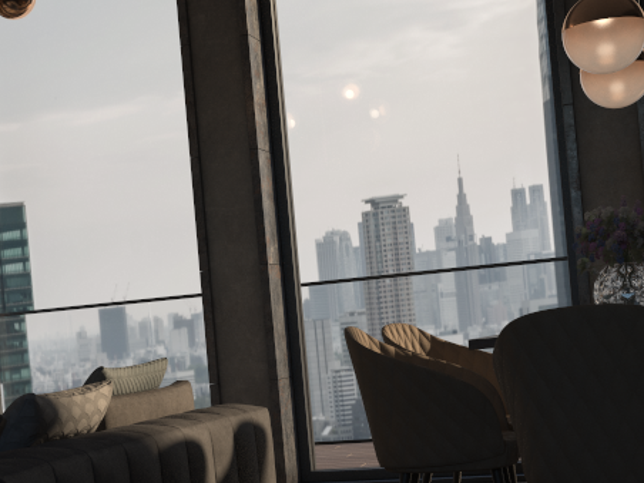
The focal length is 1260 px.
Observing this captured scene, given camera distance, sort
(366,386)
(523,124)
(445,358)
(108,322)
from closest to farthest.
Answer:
(366,386) < (445,358) < (523,124) < (108,322)

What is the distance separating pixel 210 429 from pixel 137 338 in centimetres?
318

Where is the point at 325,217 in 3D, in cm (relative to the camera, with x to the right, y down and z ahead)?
(2, -13, 676)

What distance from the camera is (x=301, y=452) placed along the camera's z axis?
264 inches

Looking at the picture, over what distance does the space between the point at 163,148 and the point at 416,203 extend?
4.81 ft

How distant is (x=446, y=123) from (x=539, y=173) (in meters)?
0.54

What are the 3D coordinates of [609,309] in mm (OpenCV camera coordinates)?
(665, 162, 2999)

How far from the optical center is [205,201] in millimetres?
6663

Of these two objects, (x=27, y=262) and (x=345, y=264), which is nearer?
(x=345, y=264)

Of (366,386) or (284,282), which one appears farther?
(284,282)

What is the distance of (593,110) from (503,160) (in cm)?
56

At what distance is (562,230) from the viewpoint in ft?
21.1

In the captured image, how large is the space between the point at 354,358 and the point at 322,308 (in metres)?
2.92

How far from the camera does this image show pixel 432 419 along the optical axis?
3707 millimetres

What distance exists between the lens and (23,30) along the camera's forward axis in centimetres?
730

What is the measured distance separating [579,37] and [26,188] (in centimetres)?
427

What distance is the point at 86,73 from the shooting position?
718 centimetres

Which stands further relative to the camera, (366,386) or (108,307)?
(108,307)

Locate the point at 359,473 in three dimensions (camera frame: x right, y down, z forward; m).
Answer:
(0.20, 1.22, 6.61)

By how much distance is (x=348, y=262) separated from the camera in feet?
22.0

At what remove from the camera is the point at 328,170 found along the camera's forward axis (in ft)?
22.2

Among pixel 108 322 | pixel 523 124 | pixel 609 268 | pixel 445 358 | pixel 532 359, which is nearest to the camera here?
pixel 532 359

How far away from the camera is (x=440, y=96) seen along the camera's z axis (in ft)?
21.8
